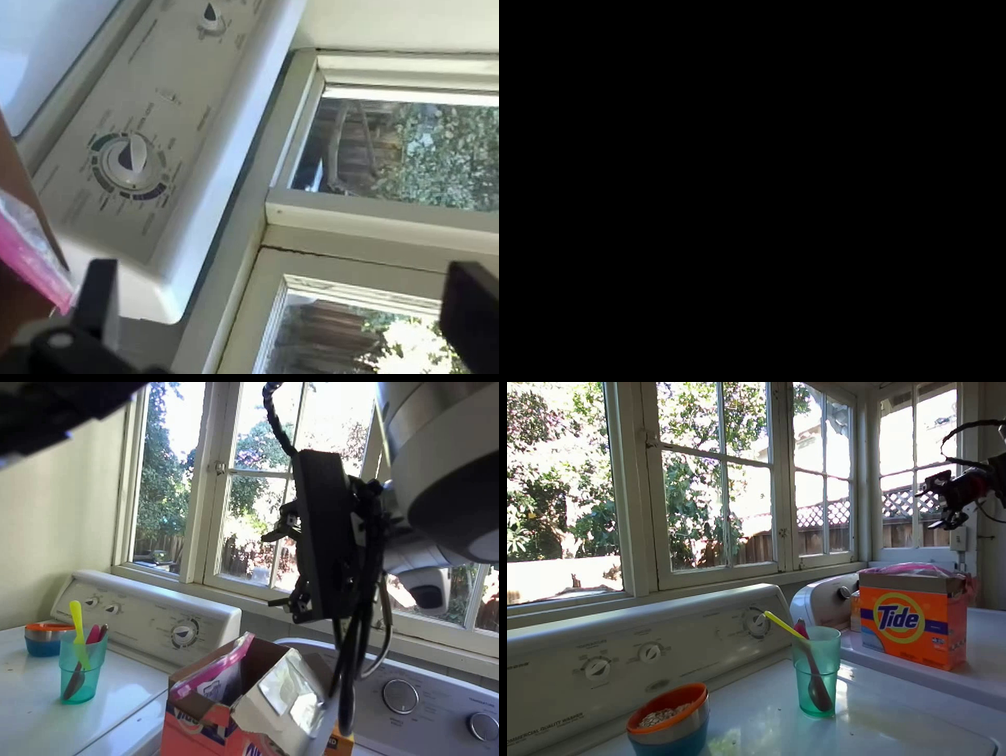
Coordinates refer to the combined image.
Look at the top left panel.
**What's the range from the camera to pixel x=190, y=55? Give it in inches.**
31.7 inches

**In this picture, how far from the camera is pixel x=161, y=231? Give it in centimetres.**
62.9 centimetres

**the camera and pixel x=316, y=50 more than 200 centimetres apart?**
no

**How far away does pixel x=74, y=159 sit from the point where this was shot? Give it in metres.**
0.639 metres

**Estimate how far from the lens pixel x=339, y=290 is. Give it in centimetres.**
92.1 centimetres

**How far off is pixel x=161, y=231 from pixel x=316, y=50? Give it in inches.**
29.1 inches

